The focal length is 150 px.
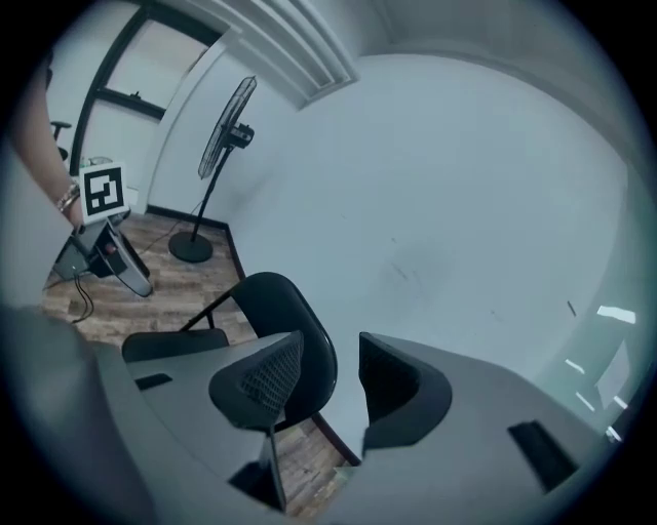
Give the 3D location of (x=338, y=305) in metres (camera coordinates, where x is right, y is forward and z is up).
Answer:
(0.056, 0.738, -0.226)

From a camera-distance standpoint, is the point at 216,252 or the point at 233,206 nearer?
the point at 216,252

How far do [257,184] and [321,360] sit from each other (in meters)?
1.635

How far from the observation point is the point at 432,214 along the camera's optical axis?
0.543 m

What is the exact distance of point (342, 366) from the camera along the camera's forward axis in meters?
0.678

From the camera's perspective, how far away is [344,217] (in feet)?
2.556

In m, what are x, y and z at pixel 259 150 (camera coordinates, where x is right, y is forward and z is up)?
(-0.668, 1.277, 1.079)

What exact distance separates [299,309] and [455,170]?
0.809 metres

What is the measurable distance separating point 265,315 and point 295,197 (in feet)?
2.797

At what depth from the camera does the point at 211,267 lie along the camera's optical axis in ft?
3.971

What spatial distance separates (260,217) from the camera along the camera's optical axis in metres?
1.259

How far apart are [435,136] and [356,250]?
699mm

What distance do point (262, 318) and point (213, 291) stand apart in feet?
3.098

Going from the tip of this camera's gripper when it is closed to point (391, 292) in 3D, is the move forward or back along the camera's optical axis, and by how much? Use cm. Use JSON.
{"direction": "forward", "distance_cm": 49.8}

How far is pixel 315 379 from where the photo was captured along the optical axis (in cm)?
30.9

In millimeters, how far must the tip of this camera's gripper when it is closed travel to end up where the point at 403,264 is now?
583

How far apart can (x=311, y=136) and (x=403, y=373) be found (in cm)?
143.4

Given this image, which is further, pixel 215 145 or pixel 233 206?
pixel 233 206

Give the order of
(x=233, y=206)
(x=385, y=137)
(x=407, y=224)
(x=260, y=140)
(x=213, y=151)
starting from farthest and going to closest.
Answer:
(x=233, y=206)
(x=260, y=140)
(x=213, y=151)
(x=385, y=137)
(x=407, y=224)

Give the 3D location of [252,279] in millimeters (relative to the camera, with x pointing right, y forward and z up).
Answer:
(-242, 471, -67)

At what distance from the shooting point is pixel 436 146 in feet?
1.762

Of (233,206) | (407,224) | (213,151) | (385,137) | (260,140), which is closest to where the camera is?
(407,224)

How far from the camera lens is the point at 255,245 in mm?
1245

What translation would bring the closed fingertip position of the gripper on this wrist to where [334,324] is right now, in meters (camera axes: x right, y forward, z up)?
(0.044, 0.630, -0.275)

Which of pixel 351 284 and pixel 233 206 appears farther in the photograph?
pixel 233 206

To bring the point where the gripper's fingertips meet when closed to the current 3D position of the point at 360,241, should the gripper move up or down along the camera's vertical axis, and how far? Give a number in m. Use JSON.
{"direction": "up", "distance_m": 0.135}

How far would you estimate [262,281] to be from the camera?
46.0 centimetres
